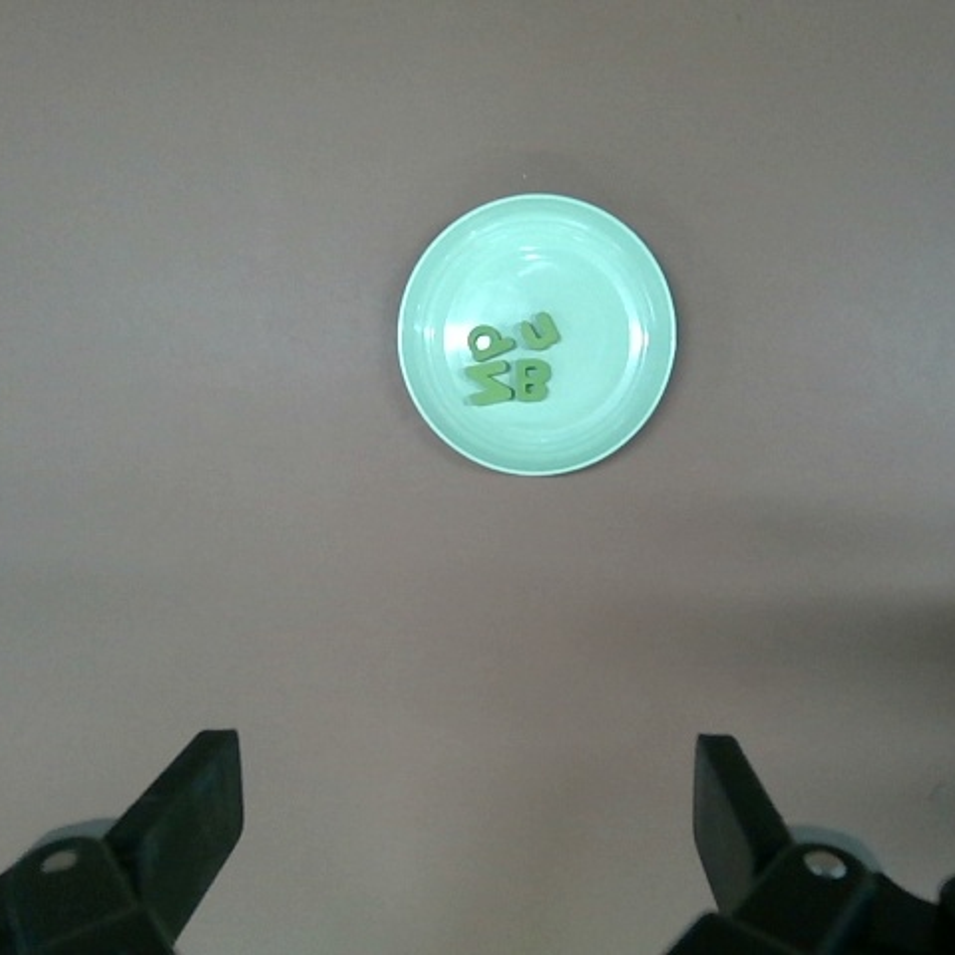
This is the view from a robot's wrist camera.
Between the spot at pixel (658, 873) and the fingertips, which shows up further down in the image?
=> the spot at pixel (658, 873)
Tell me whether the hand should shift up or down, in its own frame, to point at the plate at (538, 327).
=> up
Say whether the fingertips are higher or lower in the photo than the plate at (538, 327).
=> lower
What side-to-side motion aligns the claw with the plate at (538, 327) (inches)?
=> 1.0in right
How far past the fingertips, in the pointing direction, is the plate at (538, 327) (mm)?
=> 421mm
